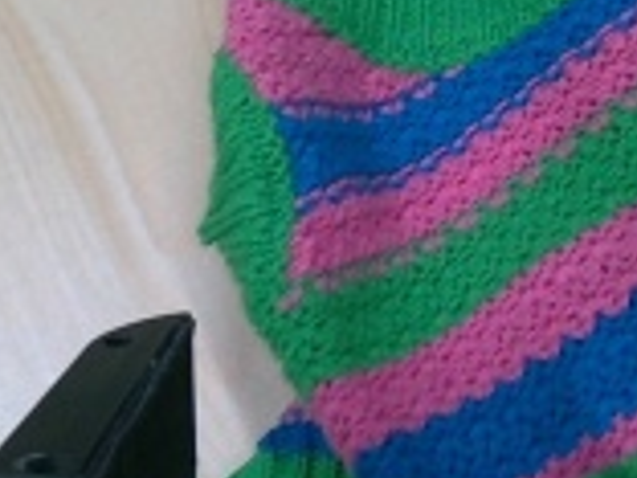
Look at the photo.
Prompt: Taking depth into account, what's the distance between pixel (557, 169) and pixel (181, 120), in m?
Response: Approx. 0.090 m

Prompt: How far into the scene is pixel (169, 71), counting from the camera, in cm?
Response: Approx. 20.1 cm

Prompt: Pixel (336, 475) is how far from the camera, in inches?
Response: Approx. 6.1 in

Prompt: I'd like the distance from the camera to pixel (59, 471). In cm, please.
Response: Approx. 6.7 cm

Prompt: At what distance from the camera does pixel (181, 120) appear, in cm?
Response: Approx. 19.6 cm

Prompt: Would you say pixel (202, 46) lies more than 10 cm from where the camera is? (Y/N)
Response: Y

